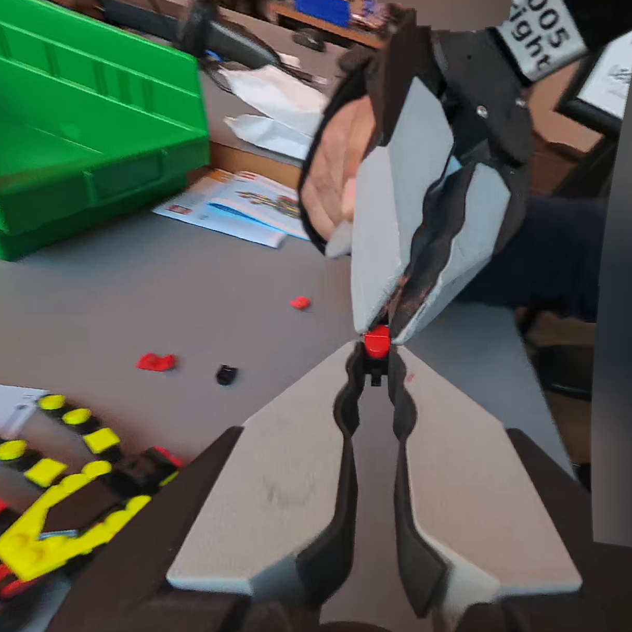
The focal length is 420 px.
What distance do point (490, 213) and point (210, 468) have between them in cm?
15.2

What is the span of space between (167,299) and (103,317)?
39 mm

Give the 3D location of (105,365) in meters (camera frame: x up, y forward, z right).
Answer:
(-0.030, 0.240, -0.109)

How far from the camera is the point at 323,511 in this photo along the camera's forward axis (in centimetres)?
7.1

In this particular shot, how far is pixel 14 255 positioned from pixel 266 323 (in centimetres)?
15.7

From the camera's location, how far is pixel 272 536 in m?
0.07

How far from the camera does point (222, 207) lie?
1.364 ft

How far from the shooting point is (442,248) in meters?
0.16

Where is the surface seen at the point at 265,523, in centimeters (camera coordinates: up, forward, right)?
(-3.7, 7.0, -0.9)

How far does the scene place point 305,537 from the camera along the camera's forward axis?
66 mm

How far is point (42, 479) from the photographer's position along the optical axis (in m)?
0.16

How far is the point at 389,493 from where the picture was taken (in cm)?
19.5

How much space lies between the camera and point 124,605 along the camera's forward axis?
59 millimetres

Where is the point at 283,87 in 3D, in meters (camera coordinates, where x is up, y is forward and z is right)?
(0.229, 0.496, -0.027)

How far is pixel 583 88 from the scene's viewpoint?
0.57 metres

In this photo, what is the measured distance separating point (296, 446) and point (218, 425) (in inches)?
5.47

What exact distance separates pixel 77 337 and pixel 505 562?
253mm

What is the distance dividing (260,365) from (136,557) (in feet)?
0.63
